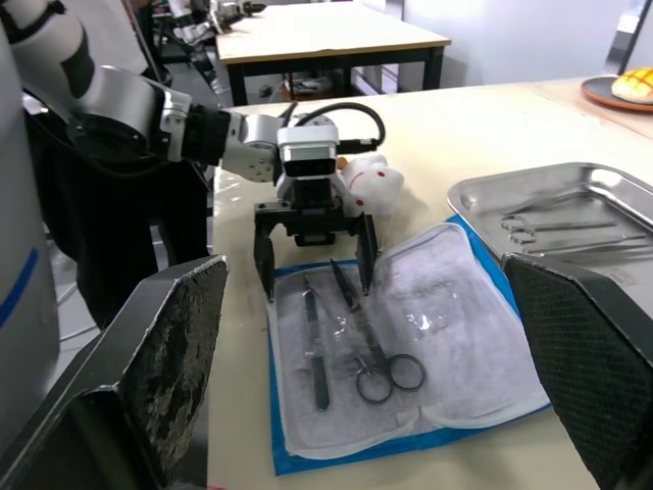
Prompt: What's the camera depth reading for point (579, 275)?
Response: 7.5 centimetres

Prompt: What's the camera depth reading for the white toy near (369, 182)?
Response: 39.4 centimetres

Prompt: What's the camera depth reading for point (557, 199)?
Response: 41.7 centimetres

